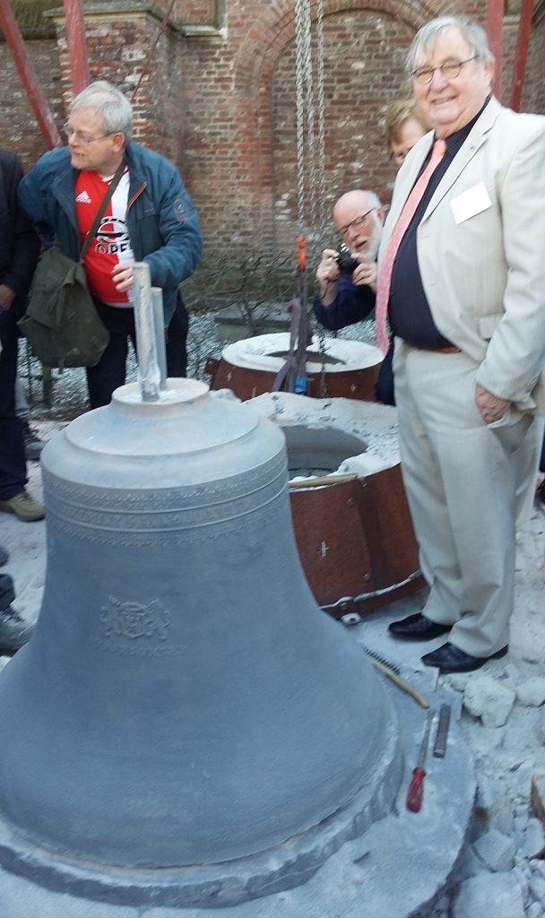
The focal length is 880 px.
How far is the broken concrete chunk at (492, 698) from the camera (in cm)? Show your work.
Edge pixels: (463, 689), (511, 712)
True size ≈ 15.9 cm
Size in pixels = √((511 - 463)² + (712 - 689)²) = 53 px
Depth = focal length × true size / size in pixels = 880 × 15.9 / 53 = 264.0 cm
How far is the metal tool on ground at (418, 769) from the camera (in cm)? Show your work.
Edge pixels: (429, 712), (416, 813)
True size ≈ 23.2 cm
Size in pixels = √((429 - 416)² + (813 - 712)²) = 102 px
Depth = focal length × true size / size in pixels = 880 × 23.2 / 102 = 200.2 cm
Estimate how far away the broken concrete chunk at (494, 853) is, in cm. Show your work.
Edge pixels: (492, 828), (492, 872)
True size ≈ 10.4 cm
Size in pixels = 872 - 828 = 44 px
Depth = focal length × true size / size in pixels = 880 × 10.4 / 44 = 208.0 cm
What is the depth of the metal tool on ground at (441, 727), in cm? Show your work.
Edge pixels: (446, 703), (438, 758)
True size ≈ 14.0 cm
Size in pixels = √((446 - 438)² + (758 - 703)²) = 56 px
Depth = focal length × true size / size in pixels = 880 × 14.0 / 56 = 220.0 cm
